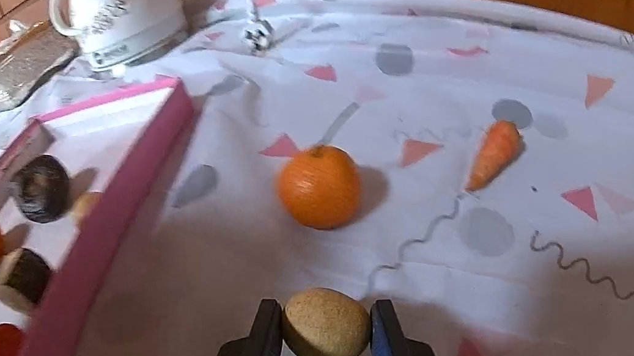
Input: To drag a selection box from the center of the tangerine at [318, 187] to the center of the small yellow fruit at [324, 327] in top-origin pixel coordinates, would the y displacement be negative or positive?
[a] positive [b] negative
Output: a
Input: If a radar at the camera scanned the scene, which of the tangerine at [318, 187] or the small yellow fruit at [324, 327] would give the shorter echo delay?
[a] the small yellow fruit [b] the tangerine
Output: a
